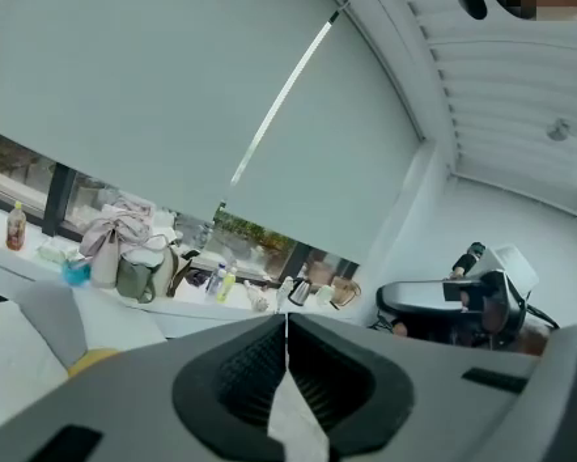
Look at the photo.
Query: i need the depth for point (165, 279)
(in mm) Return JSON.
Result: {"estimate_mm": 816}
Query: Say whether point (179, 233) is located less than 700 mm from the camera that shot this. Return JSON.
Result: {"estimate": false}
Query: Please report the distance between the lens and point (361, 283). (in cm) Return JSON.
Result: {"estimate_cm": 212.2}
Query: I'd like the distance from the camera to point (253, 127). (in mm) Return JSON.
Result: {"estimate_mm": 979}
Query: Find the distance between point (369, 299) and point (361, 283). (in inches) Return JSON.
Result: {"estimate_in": 9.4}
